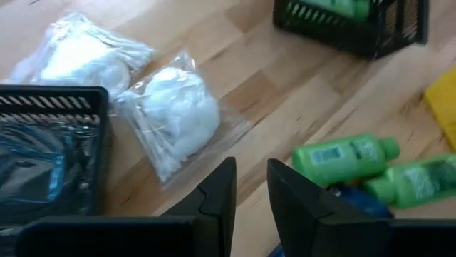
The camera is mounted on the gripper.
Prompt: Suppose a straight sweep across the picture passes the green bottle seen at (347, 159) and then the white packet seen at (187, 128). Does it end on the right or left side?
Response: Left

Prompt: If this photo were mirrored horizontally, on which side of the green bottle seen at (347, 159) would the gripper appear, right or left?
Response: Right

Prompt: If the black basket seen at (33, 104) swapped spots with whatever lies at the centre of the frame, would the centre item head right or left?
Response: Left

